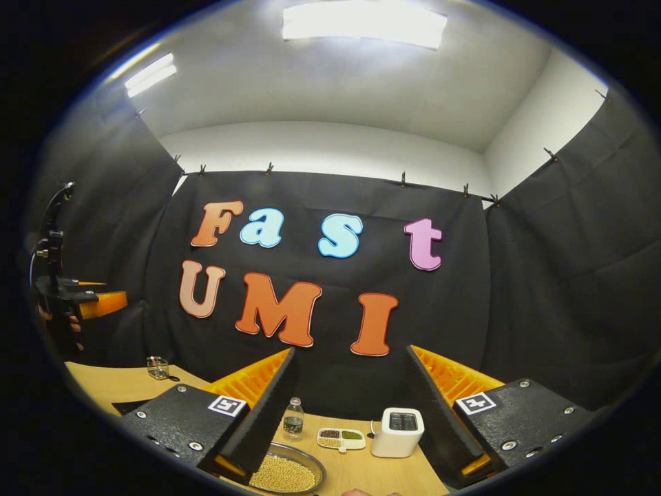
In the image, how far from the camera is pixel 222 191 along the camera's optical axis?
1168 mm

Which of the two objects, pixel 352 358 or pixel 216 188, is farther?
pixel 216 188

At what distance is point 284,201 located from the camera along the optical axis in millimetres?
1082

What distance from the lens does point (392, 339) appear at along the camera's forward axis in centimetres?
79.9

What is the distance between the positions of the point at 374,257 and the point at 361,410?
0.734 metres

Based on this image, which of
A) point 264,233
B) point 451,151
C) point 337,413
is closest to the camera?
point 337,413

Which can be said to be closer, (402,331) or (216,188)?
(402,331)

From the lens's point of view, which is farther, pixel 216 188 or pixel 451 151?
pixel 451 151

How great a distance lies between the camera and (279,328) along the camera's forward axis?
0.861m

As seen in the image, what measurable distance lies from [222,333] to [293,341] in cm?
34.9

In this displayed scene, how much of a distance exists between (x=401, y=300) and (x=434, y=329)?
0.196m

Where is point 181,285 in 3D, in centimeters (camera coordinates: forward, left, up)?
(91.0, 72.3, -18.2)

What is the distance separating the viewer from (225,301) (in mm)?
919

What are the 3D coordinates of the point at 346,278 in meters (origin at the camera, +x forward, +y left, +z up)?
(0.902, -0.065, -0.137)

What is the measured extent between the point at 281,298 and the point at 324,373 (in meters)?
0.388

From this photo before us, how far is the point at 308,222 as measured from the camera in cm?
102.8

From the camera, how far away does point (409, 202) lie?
3.369ft

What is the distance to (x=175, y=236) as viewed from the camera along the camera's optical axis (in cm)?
102.7

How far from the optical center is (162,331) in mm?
780

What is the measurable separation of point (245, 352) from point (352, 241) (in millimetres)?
733

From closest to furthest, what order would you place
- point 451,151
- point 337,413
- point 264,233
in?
point 337,413
point 264,233
point 451,151

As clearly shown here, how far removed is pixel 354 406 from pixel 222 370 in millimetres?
620

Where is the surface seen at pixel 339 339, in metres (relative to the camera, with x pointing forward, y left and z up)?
(0.815, -0.031, -0.401)
